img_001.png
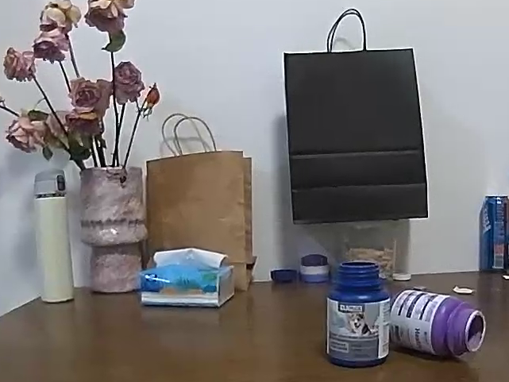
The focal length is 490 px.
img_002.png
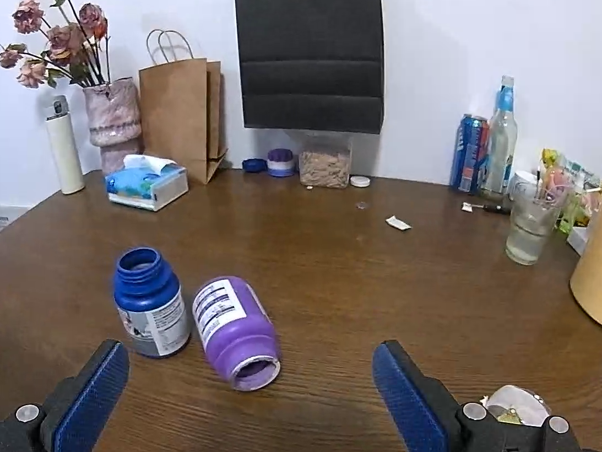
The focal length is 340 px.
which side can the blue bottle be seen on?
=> Left
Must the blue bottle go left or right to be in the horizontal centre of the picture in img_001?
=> Left
